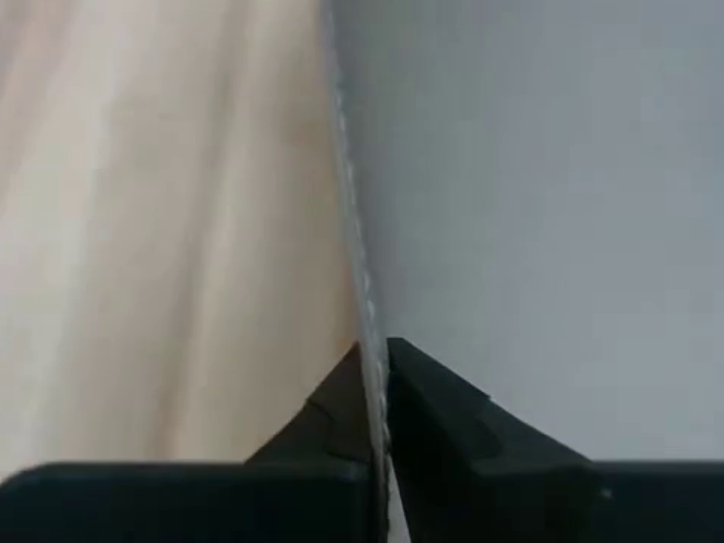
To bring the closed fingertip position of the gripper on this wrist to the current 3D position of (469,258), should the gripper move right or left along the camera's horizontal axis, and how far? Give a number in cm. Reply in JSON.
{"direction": "right", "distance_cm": 3.9}

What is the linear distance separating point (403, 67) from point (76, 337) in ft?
0.536

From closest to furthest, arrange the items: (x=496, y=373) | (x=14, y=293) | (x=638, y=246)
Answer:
(x=14, y=293), (x=496, y=373), (x=638, y=246)

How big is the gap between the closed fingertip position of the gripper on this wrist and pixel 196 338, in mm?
86

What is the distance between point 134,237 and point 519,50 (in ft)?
0.583

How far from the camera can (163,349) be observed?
0.166m

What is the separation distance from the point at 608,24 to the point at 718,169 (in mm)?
81

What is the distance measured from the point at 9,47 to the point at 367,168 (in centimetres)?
14.0

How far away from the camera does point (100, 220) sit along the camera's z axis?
168mm

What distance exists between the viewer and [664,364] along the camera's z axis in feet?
0.676

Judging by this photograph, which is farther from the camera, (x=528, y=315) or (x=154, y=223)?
(x=528, y=315)

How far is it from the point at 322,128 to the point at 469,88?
67 millimetres

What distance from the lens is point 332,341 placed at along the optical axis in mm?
179

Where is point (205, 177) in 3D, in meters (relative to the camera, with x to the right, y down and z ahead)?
(-0.059, -0.035, 0.179)

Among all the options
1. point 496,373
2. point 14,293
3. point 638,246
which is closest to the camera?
point 14,293

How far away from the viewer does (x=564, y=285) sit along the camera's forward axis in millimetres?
203

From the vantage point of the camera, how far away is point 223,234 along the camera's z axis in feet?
0.580

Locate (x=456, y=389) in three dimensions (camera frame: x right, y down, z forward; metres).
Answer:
(0.015, 0.019, 0.078)

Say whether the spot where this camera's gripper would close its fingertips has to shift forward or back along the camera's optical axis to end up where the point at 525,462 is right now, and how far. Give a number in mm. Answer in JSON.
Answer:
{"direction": "back", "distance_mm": 52}

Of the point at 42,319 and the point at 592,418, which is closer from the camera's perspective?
the point at 42,319

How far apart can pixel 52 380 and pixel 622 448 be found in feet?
0.693

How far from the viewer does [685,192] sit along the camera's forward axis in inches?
8.74

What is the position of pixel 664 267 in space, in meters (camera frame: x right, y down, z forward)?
(0.128, -0.002, 0.214)

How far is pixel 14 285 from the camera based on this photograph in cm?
15.8

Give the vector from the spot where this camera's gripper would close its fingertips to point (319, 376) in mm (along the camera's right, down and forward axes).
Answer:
(-19, 19, 66)

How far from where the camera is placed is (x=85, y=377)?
159 mm

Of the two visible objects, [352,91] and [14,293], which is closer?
[14,293]
